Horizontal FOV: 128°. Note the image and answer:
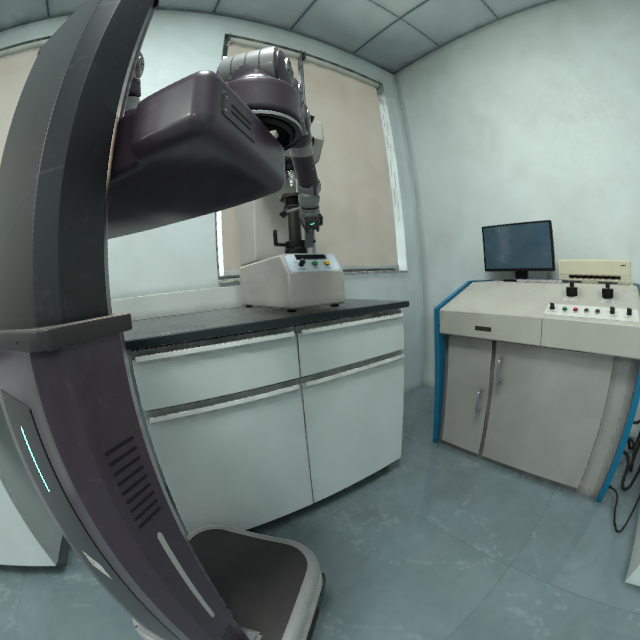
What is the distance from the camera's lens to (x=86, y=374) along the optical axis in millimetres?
171

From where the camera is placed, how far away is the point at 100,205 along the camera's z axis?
0.192 metres

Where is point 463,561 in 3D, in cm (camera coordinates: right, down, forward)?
(48.0, 80.9, 63.4)

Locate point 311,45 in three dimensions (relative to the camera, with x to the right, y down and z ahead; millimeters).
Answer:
(-65, -2100, 1485)

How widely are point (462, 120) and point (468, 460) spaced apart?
2240 mm

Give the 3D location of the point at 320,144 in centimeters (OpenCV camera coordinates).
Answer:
(0.2, -70.8, 101.1)

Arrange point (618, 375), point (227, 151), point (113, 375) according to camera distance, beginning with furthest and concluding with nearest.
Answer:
point (618, 375) > point (227, 151) > point (113, 375)

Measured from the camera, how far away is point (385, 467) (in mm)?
1276

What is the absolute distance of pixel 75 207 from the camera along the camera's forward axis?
6.52 inches

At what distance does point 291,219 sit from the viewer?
3.425 ft

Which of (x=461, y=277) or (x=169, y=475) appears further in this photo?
(x=461, y=277)

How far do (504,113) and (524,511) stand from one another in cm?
226.6

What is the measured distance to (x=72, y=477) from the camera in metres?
0.150

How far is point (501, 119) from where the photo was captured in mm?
1333

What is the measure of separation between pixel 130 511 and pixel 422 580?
0.918 meters

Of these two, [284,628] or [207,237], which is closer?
[284,628]

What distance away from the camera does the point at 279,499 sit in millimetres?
885

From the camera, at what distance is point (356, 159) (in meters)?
1.816

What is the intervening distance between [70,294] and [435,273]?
2247 millimetres

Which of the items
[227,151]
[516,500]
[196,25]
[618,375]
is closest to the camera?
[227,151]

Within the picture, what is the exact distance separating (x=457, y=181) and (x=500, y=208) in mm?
405

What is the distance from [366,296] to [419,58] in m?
2.210

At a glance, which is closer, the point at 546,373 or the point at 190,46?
the point at 546,373
